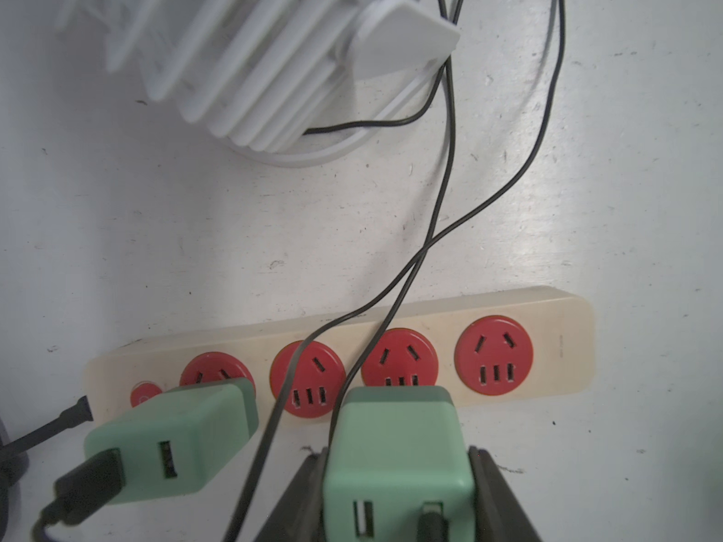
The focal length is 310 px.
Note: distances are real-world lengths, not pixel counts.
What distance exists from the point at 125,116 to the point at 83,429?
175 mm

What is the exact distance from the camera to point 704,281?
16.6 centimetres

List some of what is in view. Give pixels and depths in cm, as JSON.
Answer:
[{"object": "cream power strip", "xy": [564, 350], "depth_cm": 14.6}, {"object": "green USB charger", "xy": [394, 443], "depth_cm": 8.2}]

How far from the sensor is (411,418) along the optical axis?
3.64 inches

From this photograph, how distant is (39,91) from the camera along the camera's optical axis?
163mm

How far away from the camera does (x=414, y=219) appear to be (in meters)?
0.166

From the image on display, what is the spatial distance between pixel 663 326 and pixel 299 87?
0.715ft

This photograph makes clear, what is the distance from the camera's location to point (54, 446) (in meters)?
0.190

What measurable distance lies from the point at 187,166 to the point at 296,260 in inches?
2.90

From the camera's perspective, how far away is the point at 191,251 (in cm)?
17.1

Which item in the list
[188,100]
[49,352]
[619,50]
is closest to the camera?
[188,100]

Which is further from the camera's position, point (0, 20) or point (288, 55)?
point (0, 20)

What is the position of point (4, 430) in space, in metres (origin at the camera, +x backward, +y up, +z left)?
(-0.187, -0.092, 0.220)

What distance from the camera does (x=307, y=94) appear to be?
89mm

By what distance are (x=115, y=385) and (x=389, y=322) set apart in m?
0.138

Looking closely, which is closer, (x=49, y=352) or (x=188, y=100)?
(x=188, y=100)

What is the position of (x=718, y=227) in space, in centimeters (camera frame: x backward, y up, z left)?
(-16.2, 2.2, -19.0)

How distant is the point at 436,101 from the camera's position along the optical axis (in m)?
0.158
